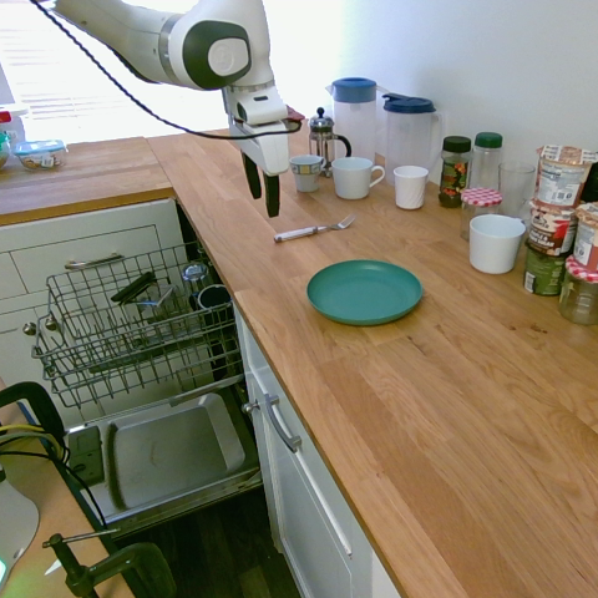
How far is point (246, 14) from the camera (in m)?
0.67
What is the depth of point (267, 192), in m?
0.82
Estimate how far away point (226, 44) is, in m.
0.64
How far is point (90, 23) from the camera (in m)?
0.61
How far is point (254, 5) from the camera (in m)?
0.68
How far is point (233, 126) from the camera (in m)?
0.85
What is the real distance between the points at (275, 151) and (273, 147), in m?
0.007
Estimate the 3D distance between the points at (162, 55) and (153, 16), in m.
0.06
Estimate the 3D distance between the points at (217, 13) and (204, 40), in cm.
5.5
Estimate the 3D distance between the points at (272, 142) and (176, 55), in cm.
16.9
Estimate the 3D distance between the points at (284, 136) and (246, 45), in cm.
13.2
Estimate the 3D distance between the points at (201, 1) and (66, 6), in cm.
16.5
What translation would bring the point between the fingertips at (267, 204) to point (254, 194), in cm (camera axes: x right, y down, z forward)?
-2.8, -2.3, 2.1
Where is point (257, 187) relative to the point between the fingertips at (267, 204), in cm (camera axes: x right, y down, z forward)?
-2.2, -3.6, 1.5
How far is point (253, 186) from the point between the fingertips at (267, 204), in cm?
4.8
